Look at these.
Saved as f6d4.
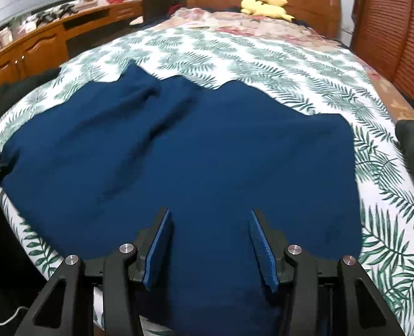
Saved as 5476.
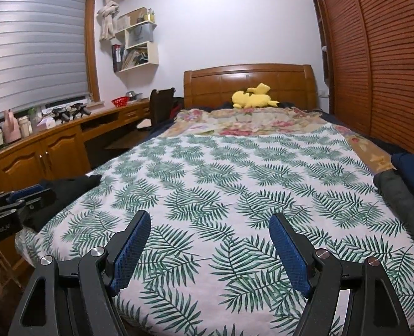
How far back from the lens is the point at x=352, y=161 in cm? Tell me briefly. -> About 59.4 cm from the camera.
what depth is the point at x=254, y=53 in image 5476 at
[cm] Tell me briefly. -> Depth: 185.6 cm.
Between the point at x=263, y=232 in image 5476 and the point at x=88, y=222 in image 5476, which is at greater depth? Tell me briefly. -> The point at x=88, y=222 in image 5476 is farther.
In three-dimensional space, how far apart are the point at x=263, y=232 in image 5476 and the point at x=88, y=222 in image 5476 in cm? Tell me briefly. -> Close to 44.2 cm.
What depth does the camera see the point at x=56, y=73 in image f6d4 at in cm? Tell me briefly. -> Looks like 45.8 cm.
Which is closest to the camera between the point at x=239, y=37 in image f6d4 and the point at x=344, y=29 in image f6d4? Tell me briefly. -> The point at x=239, y=37 in image f6d4 is in front.
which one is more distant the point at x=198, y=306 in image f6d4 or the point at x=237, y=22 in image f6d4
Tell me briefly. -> Looks like the point at x=237, y=22 in image f6d4.
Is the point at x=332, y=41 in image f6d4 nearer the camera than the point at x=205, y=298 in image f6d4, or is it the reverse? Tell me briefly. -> Going with the point at x=205, y=298 in image f6d4.
